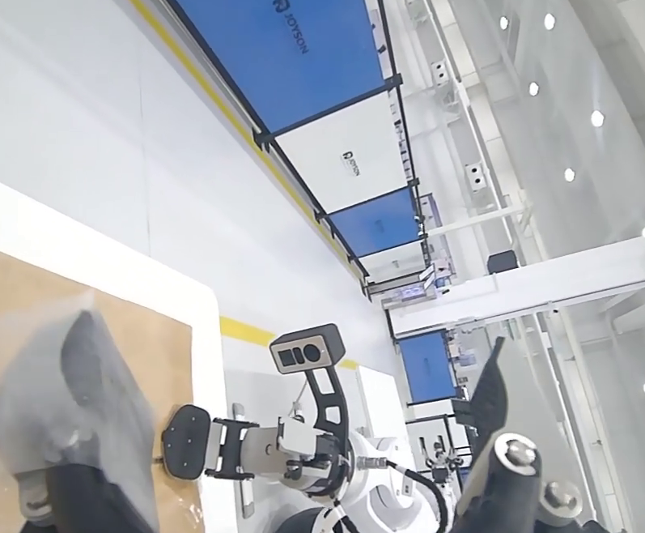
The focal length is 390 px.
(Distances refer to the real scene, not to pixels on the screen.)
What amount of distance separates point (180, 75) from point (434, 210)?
5040 mm

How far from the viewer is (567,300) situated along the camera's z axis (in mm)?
5292

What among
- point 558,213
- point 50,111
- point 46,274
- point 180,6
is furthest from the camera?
point 558,213

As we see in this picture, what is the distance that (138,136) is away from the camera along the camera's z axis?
1.703 meters

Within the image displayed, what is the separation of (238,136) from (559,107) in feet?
17.574

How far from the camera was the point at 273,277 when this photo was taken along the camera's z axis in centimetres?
272.2

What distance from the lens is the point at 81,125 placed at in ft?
4.506

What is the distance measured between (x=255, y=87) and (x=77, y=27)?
1.387m

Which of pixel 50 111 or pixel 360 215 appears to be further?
pixel 360 215

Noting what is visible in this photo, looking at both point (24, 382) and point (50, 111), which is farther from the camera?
point (50, 111)

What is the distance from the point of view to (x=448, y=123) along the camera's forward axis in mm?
6679

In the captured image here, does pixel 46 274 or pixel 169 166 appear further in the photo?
pixel 169 166

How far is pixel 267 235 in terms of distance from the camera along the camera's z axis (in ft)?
9.395

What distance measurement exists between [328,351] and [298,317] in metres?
2.683

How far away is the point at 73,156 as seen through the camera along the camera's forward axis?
1.295 meters

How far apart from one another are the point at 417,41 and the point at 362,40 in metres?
4.636

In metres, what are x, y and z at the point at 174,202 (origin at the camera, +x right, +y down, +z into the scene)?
(-0.693, -0.299, 1.823)

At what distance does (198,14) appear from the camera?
2.261 metres

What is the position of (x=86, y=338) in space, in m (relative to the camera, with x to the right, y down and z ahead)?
(-0.058, 0.017, 0.090)

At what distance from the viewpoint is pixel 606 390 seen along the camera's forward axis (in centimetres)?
596.8

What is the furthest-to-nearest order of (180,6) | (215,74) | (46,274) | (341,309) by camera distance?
1. (341,309)
2. (215,74)
3. (180,6)
4. (46,274)

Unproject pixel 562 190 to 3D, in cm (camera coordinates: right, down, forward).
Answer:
(366.4, -114.5, 621.3)

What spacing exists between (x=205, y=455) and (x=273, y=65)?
2.757 meters
